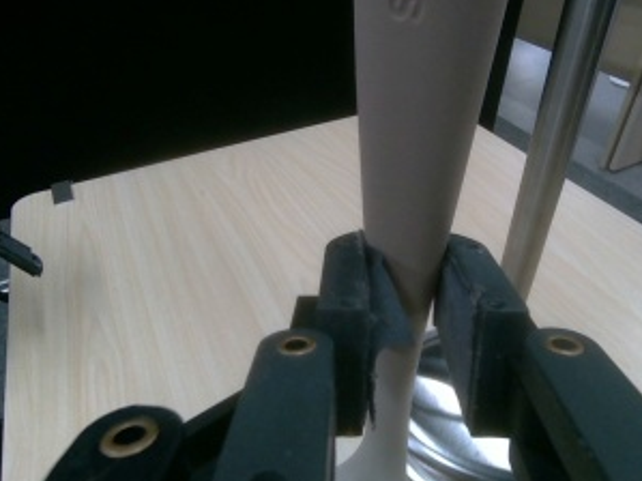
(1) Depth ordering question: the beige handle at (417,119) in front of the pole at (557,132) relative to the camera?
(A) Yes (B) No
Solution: A
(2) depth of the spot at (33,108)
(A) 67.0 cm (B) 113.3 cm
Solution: A
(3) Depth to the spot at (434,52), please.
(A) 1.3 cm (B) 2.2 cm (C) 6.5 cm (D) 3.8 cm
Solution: C
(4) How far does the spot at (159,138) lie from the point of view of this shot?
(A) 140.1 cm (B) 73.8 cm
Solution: B
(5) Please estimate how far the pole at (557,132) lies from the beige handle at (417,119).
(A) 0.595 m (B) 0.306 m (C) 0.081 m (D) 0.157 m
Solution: D
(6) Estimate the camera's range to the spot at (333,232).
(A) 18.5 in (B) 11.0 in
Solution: A
